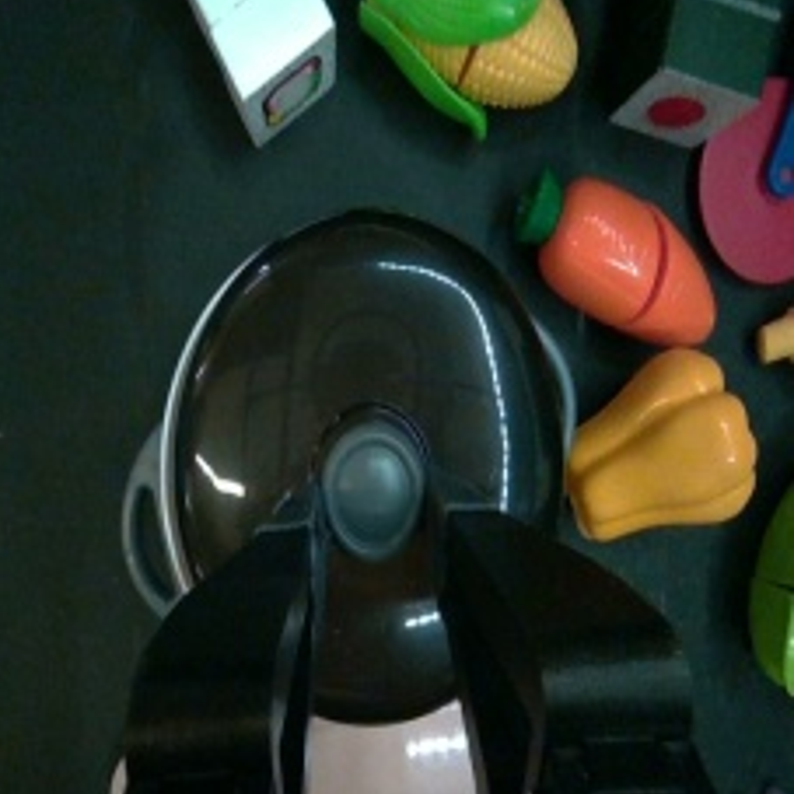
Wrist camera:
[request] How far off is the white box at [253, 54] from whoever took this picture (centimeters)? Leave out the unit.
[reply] 19.7
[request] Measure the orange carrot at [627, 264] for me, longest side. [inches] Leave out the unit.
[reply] 3.1
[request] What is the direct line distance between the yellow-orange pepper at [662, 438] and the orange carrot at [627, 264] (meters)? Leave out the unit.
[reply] 0.051
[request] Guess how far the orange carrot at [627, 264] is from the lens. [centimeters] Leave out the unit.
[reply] 20.5
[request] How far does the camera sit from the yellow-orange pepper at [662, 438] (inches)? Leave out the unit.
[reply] 7.6
